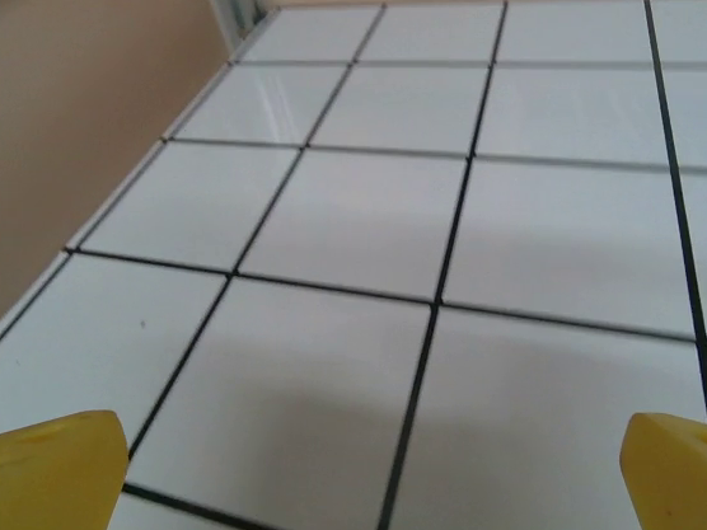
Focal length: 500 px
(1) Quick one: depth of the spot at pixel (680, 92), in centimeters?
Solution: 27.9 centimeters
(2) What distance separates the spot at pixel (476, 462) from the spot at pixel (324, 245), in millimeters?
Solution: 122 millimeters
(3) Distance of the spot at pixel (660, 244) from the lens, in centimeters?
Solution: 21.3 centimeters
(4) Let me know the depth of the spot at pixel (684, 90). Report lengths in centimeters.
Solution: 28.0 centimeters
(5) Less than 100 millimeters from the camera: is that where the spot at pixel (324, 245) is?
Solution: no
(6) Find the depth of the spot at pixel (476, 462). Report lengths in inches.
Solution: 6.6 inches
